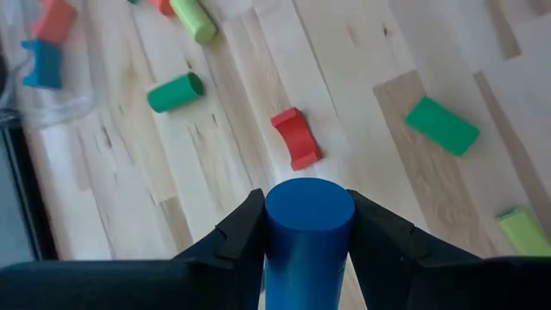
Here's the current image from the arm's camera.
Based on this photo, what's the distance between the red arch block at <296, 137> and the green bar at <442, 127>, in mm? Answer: Approximately 141 millimetres.
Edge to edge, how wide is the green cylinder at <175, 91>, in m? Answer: It's about 0.030 metres across.
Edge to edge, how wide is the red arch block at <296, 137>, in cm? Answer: 3.0 centimetres wide.
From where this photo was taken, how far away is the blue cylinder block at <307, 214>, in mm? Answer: That's 88 millimetres.
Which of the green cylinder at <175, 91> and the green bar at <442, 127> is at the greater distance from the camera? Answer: The green cylinder is the more distant one.
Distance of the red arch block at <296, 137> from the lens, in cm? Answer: Around 30.2 centimetres.
